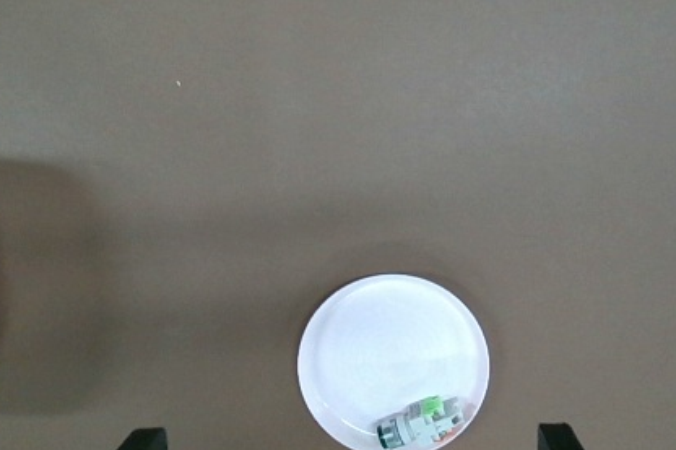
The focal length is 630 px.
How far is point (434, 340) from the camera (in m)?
0.611
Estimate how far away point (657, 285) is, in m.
0.605
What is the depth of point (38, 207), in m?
0.608
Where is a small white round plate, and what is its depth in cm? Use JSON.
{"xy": [394, 340], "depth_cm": 61.3}
